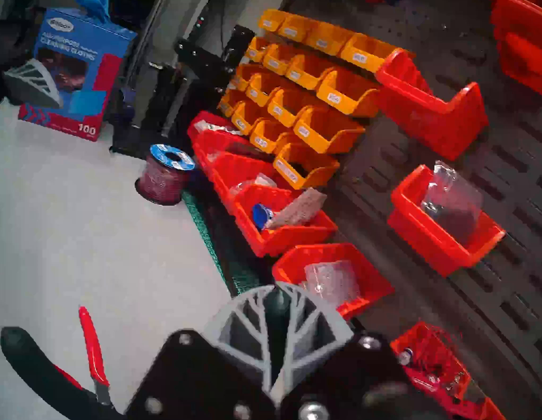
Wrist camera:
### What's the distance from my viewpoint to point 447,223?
26.1 centimetres.

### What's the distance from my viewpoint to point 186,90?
69.5 centimetres.

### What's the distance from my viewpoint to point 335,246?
38.7 centimetres.

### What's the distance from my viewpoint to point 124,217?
42.4 centimetres.

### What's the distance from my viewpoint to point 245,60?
67.0 centimetres.

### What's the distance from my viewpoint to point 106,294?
30.2 centimetres.

